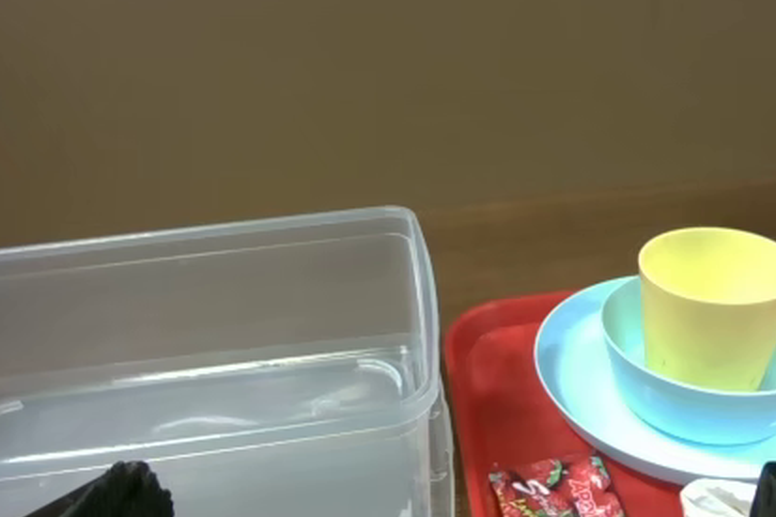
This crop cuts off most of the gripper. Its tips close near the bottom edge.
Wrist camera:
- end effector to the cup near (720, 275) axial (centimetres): 22.1
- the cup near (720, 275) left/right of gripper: right
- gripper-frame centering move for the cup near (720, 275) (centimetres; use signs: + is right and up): 13.8, -6.9
